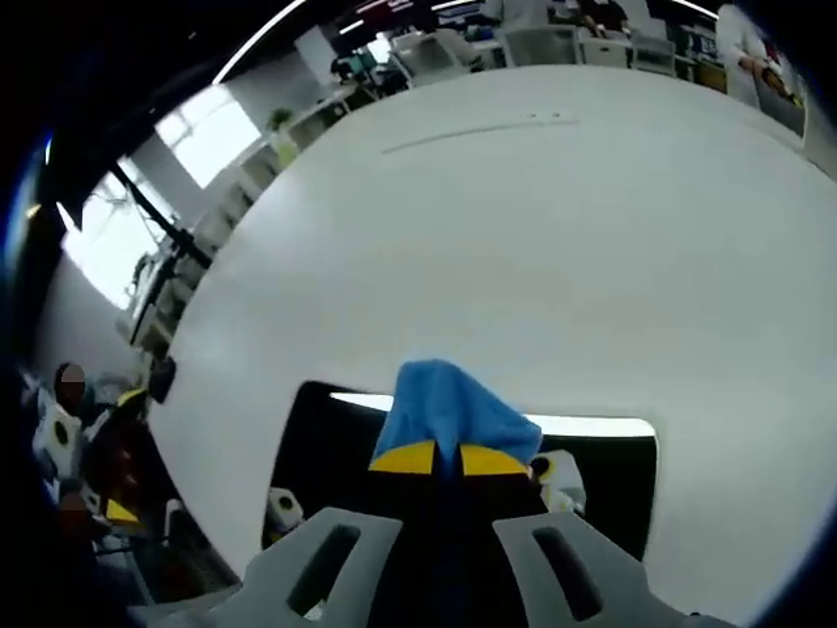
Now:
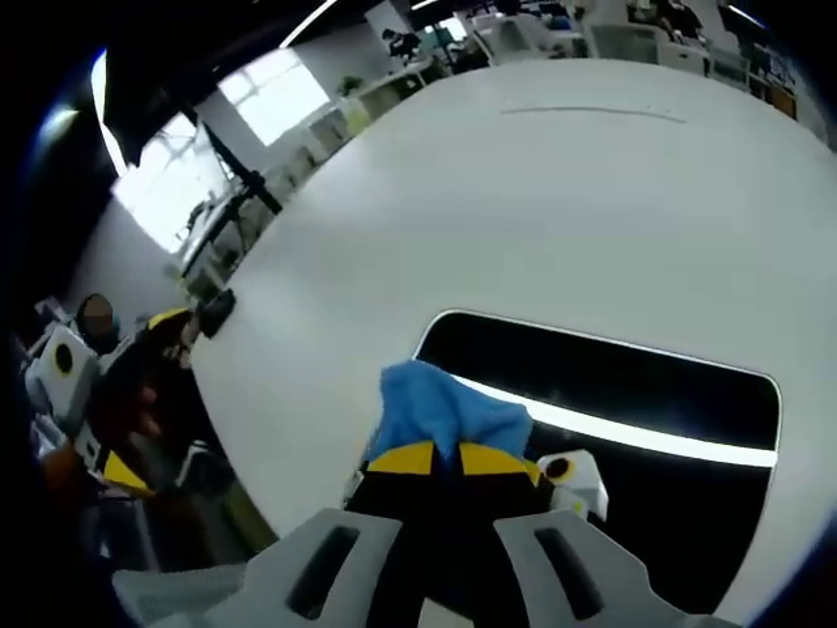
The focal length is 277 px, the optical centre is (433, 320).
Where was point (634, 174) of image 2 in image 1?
[495, 202]
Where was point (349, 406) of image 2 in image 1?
[253, 463]
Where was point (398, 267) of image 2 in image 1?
[278, 339]
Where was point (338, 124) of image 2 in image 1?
[270, 159]
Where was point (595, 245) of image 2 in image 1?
[432, 300]
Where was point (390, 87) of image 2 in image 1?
[317, 116]
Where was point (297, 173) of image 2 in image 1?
[234, 214]
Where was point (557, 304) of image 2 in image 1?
[388, 369]
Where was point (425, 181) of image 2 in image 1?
[307, 242]
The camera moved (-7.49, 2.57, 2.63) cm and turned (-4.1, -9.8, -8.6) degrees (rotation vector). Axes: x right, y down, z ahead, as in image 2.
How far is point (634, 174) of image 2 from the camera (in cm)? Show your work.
In image 1: (495, 202)
Lens distortion: too large to triangulate
Estimated depth ≈ 17.3 cm
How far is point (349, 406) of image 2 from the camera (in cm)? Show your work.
In image 1: (253, 463)
Lens distortion: too large to triangulate
Estimated depth ≈ 17.3 cm
